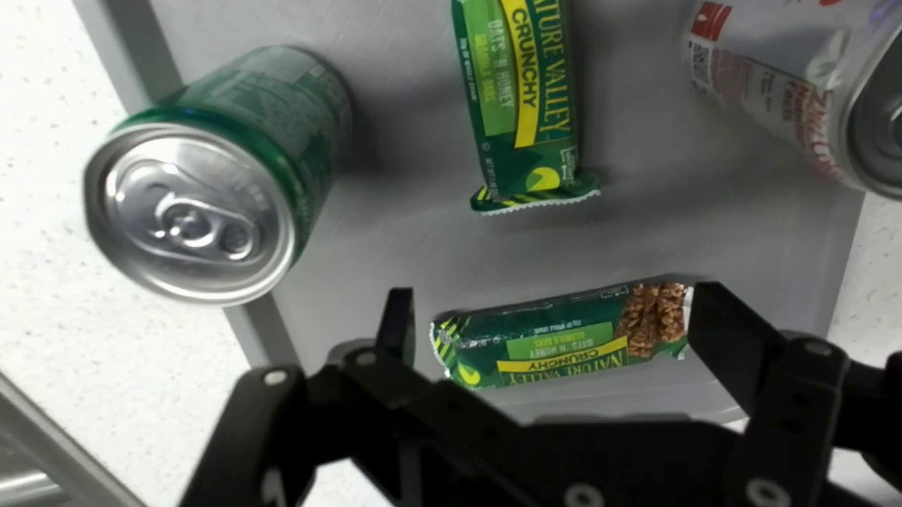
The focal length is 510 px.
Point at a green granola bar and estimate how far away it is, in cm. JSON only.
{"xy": [536, 345], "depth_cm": 25.7}
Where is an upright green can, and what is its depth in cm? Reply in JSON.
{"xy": [219, 170], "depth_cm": 12.9}
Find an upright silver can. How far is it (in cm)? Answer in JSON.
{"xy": [795, 84], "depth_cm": 13.2}
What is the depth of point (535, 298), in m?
0.275
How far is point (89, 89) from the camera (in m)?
0.223
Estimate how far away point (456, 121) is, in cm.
22.6
